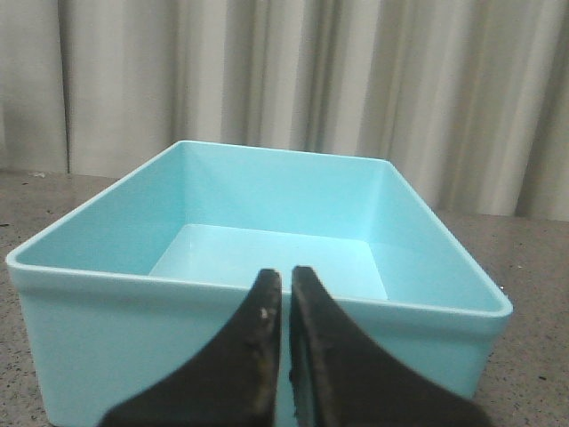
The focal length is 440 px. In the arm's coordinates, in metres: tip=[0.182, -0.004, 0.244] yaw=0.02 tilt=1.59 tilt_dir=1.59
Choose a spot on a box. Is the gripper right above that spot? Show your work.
Box: pixel (213, 313)
Where the gripper would land: below the picture
Gap right in the picture ≈ -0.024 m
Gap up in the picture ≈ 0.077 m
Picture right, in the arm's axes = (cos(yaw), sin(yaw)) = (cos(0.02), sin(0.02)) = (1.000, 0.020)
Picture up, in the arm's axes = (-sin(yaw), cos(yaw)) = (-0.020, 1.000)
Move = gap right * picture right + gap up * picture up = -0.024 * (1.000, 0.020) + 0.077 * (-0.020, 1.000) = (-0.026, 0.077) m
Goal = tip + move = (0.182, -0.004) + (-0.026, 0.077) = (0.156, 0.073) m
Length of the move = sqrt((-0.026)^2 + 0.077^2) = 0.081 m
Lined up (within 0.02 m)? 0.081 >= 0.02, so no
